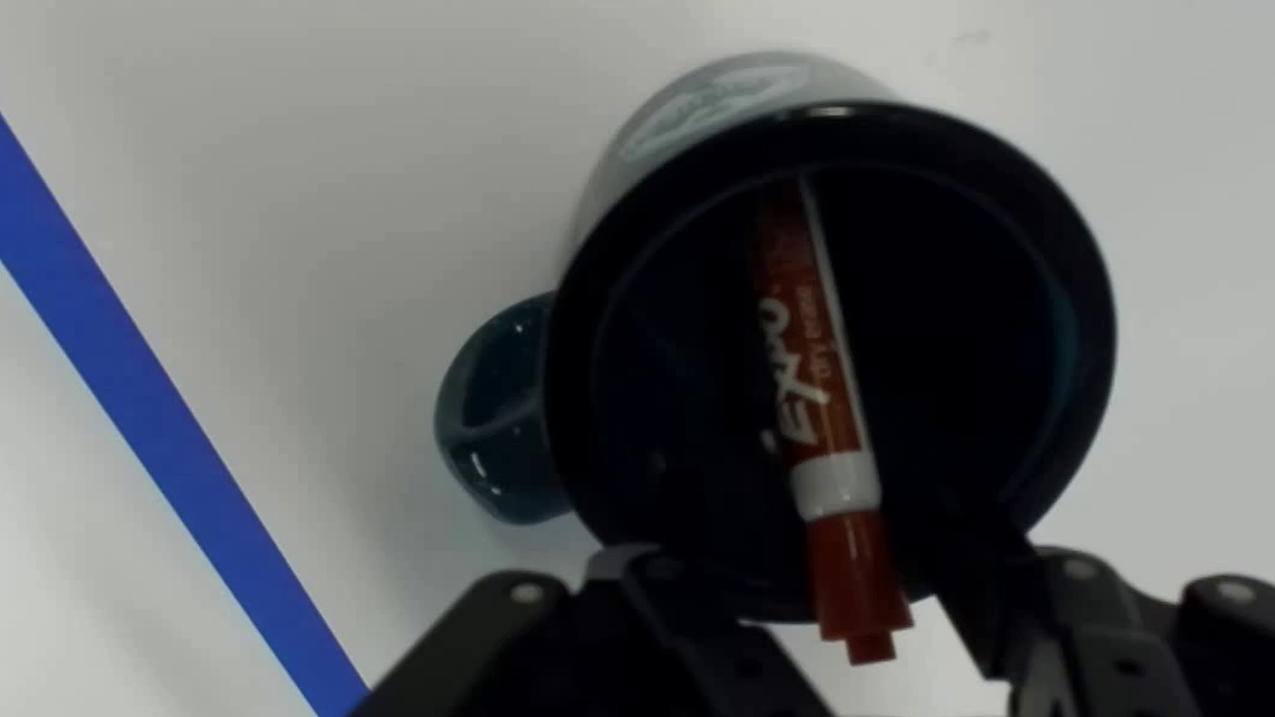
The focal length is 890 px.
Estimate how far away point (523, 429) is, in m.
0.170
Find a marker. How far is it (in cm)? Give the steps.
Location: (810, 342)
Endpoints: (778, 434), (862, 415)
Size in the image = sqrt((862 - 778)**2 + (434 - 415)**2) = 86 px
Physical size ~ 1.6 cm
Distance = focal length * physical size / size in the image = 890 * 1.6 / 86 = 16.6 cm
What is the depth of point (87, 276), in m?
0.241
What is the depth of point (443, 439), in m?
0.181
